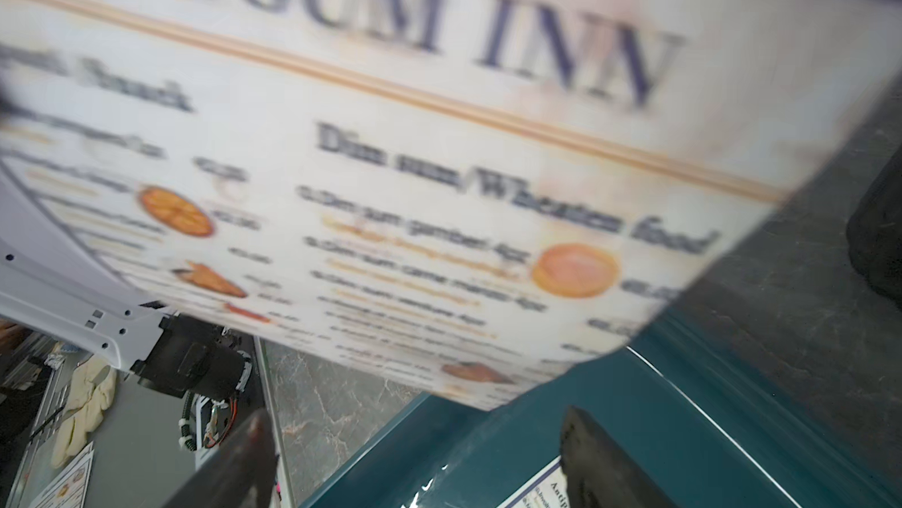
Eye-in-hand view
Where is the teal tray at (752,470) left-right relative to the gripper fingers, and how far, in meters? Right 0.202 meters
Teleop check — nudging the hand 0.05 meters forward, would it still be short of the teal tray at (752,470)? Yes
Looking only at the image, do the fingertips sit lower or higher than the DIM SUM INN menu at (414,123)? Lower
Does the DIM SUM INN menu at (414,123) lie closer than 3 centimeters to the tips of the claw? No
